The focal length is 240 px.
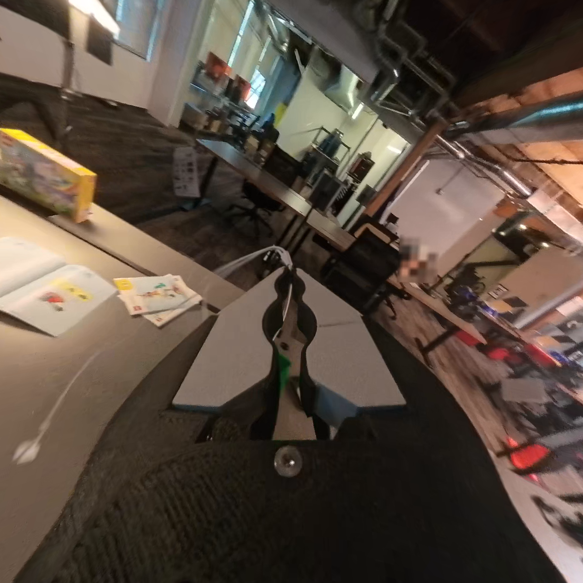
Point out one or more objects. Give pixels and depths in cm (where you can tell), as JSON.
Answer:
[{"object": "thin clear plastic bag", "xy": [252, 257]}, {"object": "open instruction book", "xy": [47, 287], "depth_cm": 49.8}]

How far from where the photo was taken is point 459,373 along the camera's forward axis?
3559mm

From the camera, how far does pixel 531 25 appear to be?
2692 millimetres

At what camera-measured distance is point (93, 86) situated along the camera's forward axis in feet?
11.237

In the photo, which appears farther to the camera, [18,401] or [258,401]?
[18,401]

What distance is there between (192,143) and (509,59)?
4.816 m

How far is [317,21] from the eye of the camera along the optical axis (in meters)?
3.763

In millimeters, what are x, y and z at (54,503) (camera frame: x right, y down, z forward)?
(-307, 275, 317)

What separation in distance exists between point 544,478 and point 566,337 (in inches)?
126.53

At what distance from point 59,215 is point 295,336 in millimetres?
1009

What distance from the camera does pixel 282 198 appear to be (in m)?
2.402

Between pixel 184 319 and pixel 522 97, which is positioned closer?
pixel 184 319

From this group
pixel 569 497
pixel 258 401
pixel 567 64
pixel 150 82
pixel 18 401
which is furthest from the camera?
pixel 150 82

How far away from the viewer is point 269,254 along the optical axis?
2.868m

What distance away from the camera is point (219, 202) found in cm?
336.6

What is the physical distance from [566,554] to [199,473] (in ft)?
5.411

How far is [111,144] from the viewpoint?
284.5cm

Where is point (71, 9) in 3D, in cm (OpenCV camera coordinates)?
(-42.2, -54.0, 46.9)
